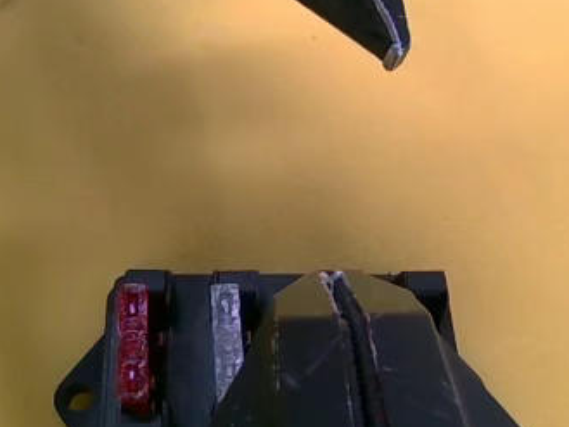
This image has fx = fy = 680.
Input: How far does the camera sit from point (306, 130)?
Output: About 16.5 cm.
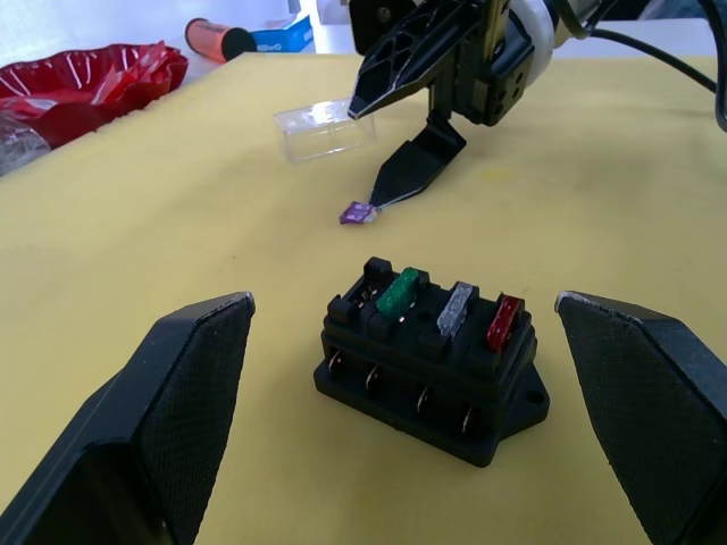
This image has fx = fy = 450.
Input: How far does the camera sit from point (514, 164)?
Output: About 27.0 cm.
